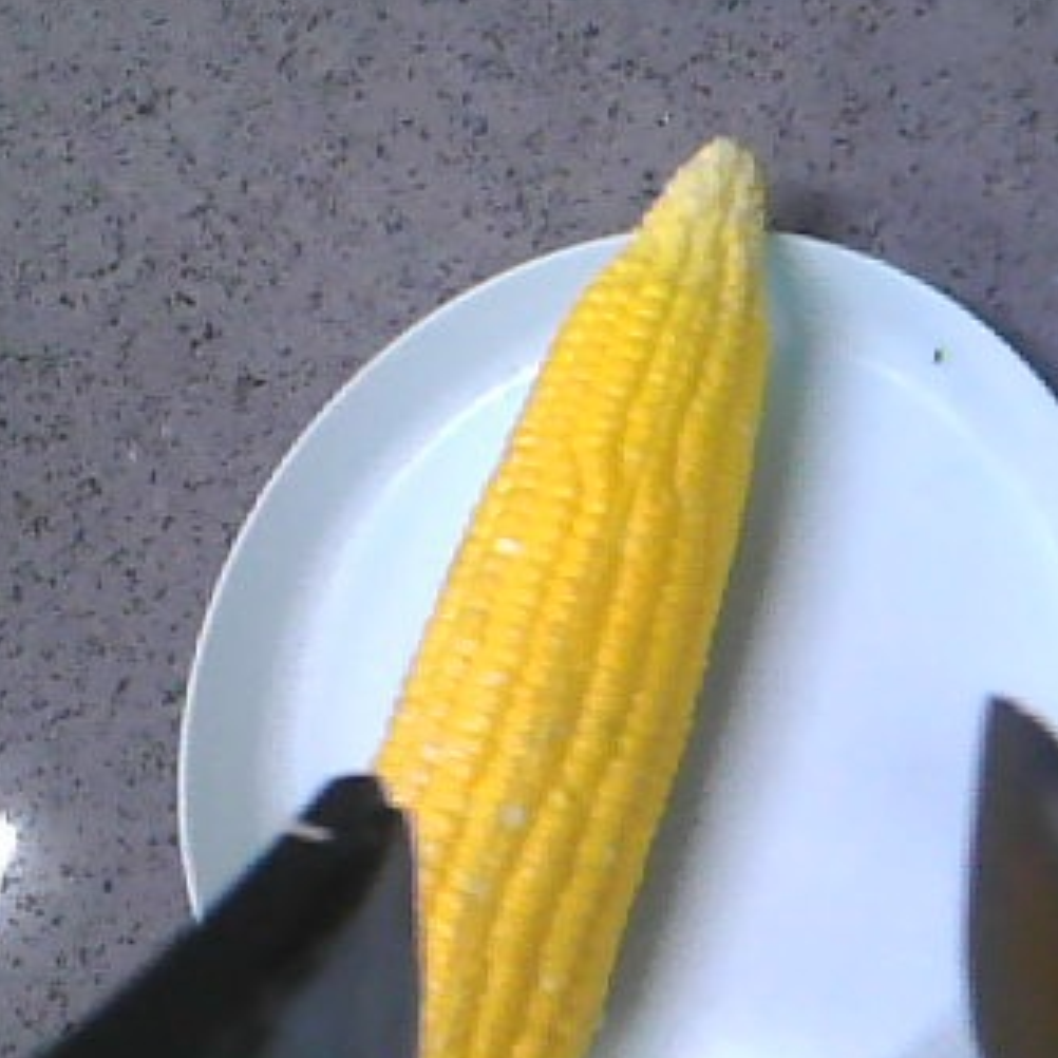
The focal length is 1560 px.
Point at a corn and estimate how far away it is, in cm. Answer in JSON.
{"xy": [540, 726], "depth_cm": 25.2}
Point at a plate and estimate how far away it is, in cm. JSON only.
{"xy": [936, 565], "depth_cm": 28.6}
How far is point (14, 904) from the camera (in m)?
0.332
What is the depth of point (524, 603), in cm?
25.9
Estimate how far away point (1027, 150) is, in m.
0.316
